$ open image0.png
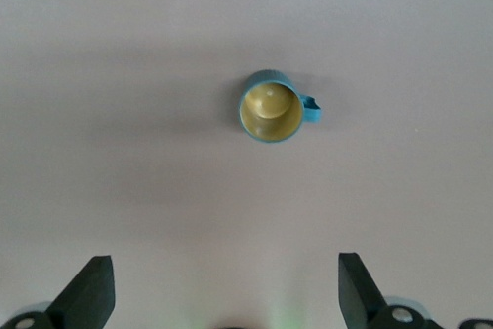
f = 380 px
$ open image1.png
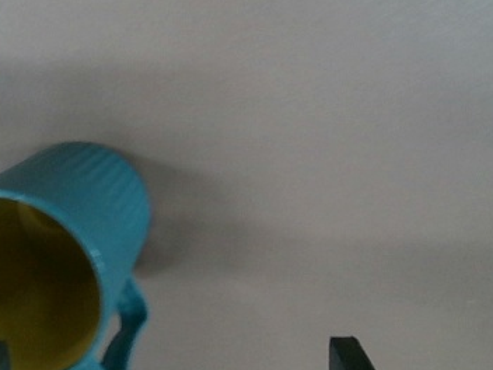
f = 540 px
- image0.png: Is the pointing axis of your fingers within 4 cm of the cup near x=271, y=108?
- no
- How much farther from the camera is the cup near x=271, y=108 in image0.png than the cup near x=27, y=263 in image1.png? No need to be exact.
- 30 cm
